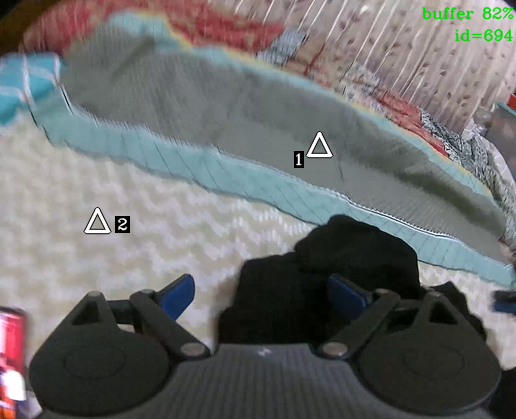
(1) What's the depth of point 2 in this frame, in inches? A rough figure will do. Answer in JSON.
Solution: {"answer_in": 8}
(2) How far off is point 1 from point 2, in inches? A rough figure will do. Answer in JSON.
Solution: {"answer_in": 16}
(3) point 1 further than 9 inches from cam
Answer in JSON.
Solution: {"answer": true}
